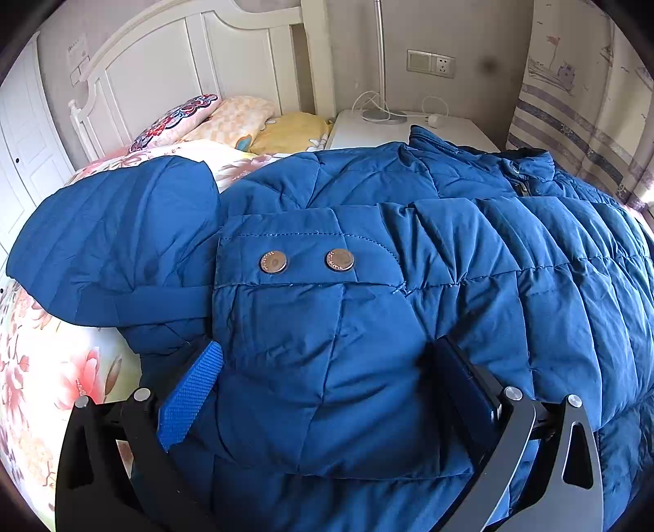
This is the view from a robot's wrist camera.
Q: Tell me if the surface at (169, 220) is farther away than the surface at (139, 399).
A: Yes.
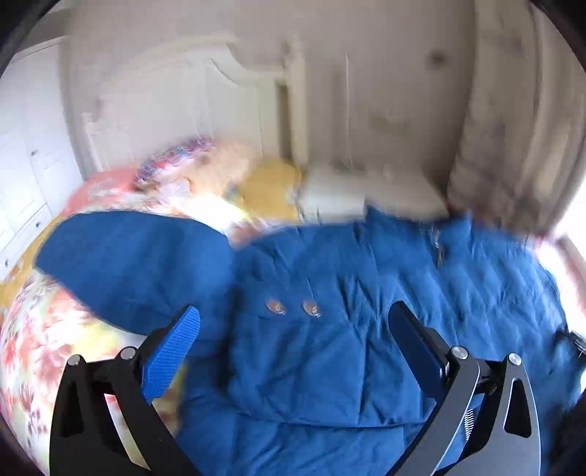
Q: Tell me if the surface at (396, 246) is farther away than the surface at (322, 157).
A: No.
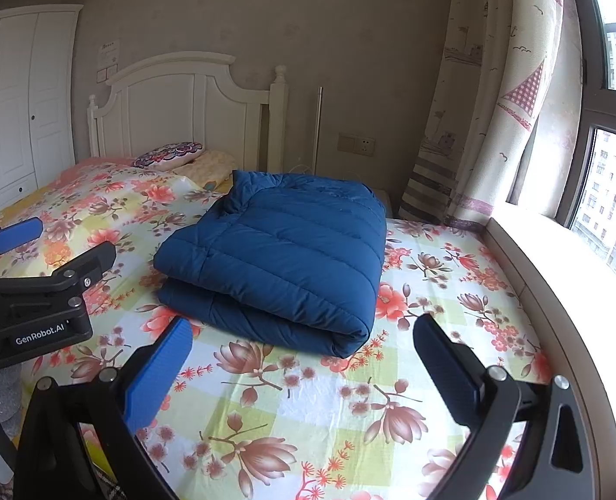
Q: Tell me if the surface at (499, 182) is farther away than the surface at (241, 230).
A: Yes.
